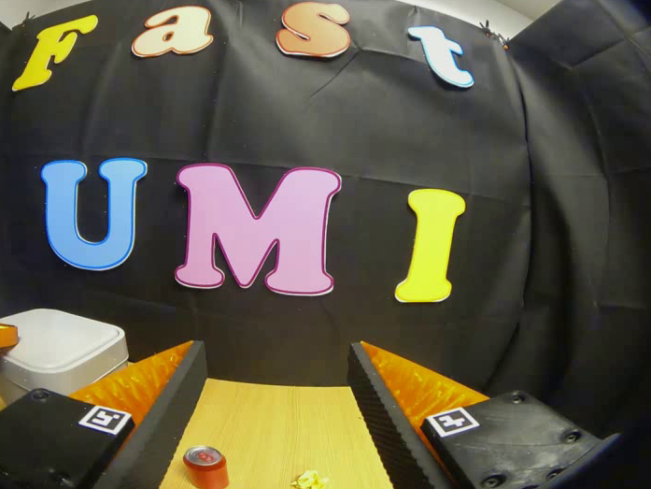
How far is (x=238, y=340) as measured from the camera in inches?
25.71

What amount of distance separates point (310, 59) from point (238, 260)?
1.949ft

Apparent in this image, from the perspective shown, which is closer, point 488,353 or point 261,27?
point 261,27

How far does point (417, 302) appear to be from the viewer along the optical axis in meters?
0.705

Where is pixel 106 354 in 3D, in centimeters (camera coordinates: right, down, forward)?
(-27.3, 17.2, 28.5)

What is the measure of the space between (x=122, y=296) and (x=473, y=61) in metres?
1.309

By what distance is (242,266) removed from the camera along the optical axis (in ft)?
2.001

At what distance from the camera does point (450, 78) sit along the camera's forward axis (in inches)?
27.90

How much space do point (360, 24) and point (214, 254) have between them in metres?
0.847

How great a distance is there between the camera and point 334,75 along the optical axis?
635 millimetres

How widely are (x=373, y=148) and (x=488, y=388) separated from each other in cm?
94.9

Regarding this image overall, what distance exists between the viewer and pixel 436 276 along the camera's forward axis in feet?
2.295

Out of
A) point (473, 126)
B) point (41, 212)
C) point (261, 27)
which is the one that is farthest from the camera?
point (473, 126)

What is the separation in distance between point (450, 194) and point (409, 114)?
9.77 inches

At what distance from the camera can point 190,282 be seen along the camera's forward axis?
0.596 meters

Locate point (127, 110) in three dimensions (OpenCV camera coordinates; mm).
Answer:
(-467, -370, 535)

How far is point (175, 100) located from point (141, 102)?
91 mm

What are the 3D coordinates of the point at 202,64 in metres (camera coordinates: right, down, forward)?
(-0.285, -0.508, 0.567)

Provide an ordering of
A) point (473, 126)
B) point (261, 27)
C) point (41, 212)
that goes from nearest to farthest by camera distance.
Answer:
point (41, 212) → point (261, 27) → point (473, 126)

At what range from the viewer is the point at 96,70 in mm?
475

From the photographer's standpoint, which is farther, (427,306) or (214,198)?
(427,306)

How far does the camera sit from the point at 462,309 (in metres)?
0.741
